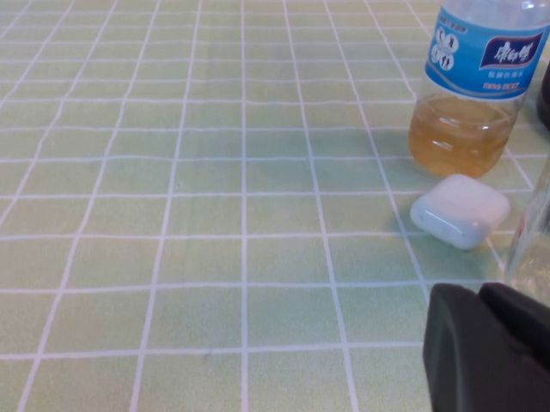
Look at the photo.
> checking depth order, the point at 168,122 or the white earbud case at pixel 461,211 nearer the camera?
The white earbud case at pixel 461,211.
